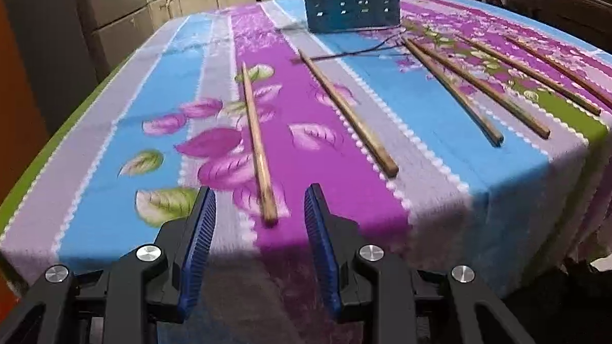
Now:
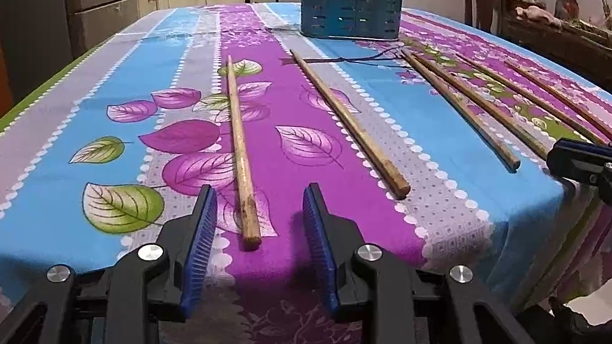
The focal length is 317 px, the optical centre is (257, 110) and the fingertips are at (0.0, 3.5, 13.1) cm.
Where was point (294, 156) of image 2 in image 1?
[304, 149]
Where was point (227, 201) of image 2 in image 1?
[251, 191]
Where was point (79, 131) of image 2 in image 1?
[122, 147]
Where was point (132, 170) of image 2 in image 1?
[172, 175]
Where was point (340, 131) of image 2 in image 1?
[342, 124]
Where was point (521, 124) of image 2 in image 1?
[512, 99]
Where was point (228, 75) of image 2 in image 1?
[244, 82]
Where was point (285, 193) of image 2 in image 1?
[297, 180]
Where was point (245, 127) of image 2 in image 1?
[262, 129]
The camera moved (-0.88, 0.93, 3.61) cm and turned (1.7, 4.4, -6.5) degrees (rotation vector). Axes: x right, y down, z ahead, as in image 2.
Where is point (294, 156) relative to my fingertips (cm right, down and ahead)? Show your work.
In image 1: (304, 149)
Lens distortion: small
Without the rotation = (304, 149) rotated by (-1.7, -4.4, 6.5) degrees = (274, 162)
Parallax in x = 274 - 294 = -20 px
Pixels from centre = 274 - 257 = 17 px
Depth = (focal length * move right - pixels from centre * move ahead) / parallax = (317 * (-0.88) - 17 * 3.61) / (-20) = (-278.96 - 61.37) / (-20) = -340.33 / (-20) = 17.0 cm
Right of the camera = (x - centre x) * depth / focal length = (294 - 257) * 17.0 / 317 = 2.0 cm
Down from the camera = (y - centre y) * depth / focal length = (156 - 110) * 17.0 / 317 = 2.5 cm
Offset = (right, down, depth) - fingertips = (2.0, 2.5, 17.0) - (0.0, 3.5, 13.1) = (2.0, -1.0, 3.9) cm
Between the fingers? no
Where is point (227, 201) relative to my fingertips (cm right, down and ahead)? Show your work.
In image 1: (251, 191)
Lens distortion: small
Without the rotation = (251, 191) rotated by (-1.7, -4.4, 6.5) degrees = (217, 199)
Parallax in x = 217 - 227 = -10 px
Pixels from centre = 217 - 257 = -40 px
Depth = (focal length * move right - pixels from centre * move ahead) / parallax = (317 * (-0.88) - (-40) * 3.61) / (-10) = (-278.96 - (-144.4)) / (-10) = -134.56 / (-10) = 13.5 cm
Right of the camera = (x - centre x) * depth / focal length = (227 - 257) * 13.5 / 317 = -1.3 cm
Down from the camera = (y - centre y) * depth / focal length = (201 - 110) * 13.5 / 317 = 3.9 cm
Offset = (right, down, depth) - fingertips = (-1.3, 3.9, 13.5) - (0.0, 3.5, 13.1) = (-1.3, 0.4, 0.4) cm
Between the fingers? yes
